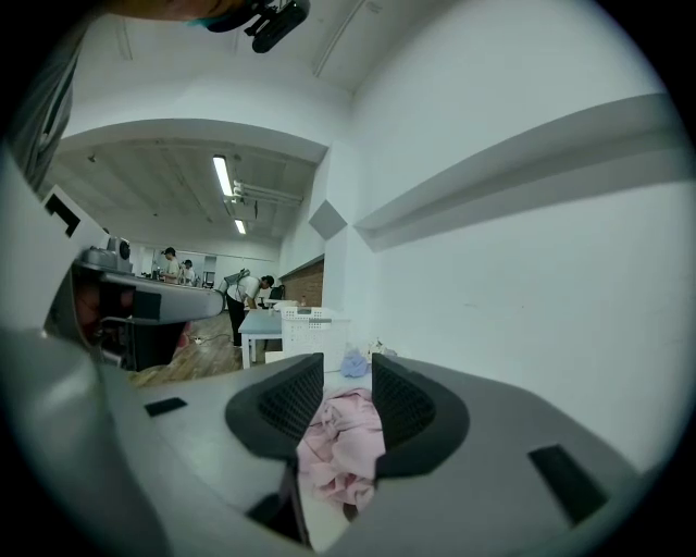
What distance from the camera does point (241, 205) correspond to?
10.145 ft

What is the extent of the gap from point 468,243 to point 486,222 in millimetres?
97

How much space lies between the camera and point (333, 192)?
36.37 inches

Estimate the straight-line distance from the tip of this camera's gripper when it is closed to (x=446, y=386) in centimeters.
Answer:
7.0

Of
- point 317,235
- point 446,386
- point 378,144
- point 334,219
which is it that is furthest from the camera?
point 317,235

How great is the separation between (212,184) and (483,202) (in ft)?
14.85

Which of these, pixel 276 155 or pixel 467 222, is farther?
pixel 276 155

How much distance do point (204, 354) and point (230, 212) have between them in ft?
10.74

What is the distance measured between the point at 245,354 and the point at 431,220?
1409mm

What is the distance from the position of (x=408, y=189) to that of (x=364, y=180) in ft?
1.28

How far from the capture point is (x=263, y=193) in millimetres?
2624

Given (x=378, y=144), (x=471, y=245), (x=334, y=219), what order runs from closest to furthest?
1. (x=471, y=245)
2. (x=378, y=144)
3. (x=334, y=219)

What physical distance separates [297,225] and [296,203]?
476mm

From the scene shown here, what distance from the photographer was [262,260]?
15.890 feet

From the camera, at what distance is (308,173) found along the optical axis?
251.8 centimetres

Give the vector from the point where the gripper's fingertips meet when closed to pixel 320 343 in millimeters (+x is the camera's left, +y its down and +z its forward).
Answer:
(85, 183, 440)

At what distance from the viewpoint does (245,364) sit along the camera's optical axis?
1003 mm

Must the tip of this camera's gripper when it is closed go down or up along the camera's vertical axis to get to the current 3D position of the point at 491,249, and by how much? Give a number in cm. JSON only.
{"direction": "up", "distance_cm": 13.8}

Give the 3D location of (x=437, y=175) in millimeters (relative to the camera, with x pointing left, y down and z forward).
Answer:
(-308, -339, 462)

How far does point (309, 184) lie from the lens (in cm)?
251.8

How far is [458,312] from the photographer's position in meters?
0.52

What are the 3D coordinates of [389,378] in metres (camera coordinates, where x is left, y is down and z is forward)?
(-0.026, 0.062, 0.089)

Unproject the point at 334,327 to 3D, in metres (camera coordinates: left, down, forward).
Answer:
(0.043, 0.185, 0.564)

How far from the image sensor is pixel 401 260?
79.8 centimetres

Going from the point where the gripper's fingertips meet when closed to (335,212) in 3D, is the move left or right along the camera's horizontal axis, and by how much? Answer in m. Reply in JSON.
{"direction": "left", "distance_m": 0.059}

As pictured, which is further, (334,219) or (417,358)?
(334,219)
